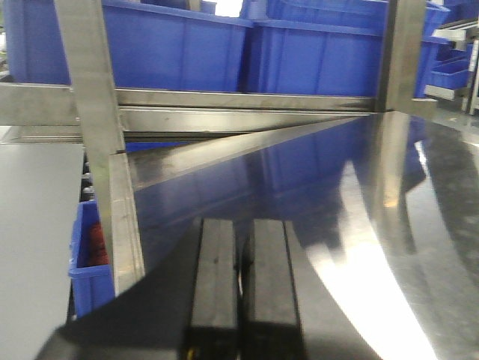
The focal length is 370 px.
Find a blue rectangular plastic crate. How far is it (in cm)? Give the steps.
Location: (296, 58)
Opposite edges: (313, 94), (316, 24)
Apparent size = √((316 − 313)² + (94 − 24)²) = 70 px
Physical size ≈ 14.2 cm
Distance from the camera = focal length × physical size ÷ apparent size = 370 × 14.2 ÷ 70 = 75.1 cm
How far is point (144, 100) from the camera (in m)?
0.651
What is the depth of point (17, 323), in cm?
121.8
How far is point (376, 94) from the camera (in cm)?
82.1
